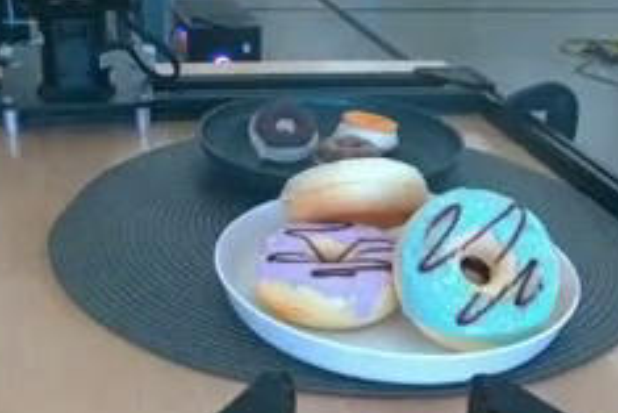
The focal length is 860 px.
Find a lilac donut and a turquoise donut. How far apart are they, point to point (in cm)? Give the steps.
Lilac donut: pixel (324, 269), depth ≈ 43.0 cm
Turquoise donut: pixel (469, 219), depth ≈ 42.0 cm
Gap in the image plane ≈ 7.5 cm
Depth gap = 43.0 - 42.0 = 1.0 cm
Straight-line distance = √(gap in the image plane² + depth gap²) = √(7.5² + 1.0²) = 7.6 cm
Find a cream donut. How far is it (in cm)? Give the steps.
Location: (353, 190)
Edges: (282, 193), (427, 193)
Size in the image = 427 - 282 = 145 px
Actual size ≈ 8.1 cm
Distance from the camera = focal length · actual size / size in the image = 860 · 8.1 / 145 = 48.0 cm
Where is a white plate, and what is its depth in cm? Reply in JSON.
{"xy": [387, 356], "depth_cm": 38.5}
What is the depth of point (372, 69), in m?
0.837
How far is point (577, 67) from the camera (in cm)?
443.4
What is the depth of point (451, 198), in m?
0.425
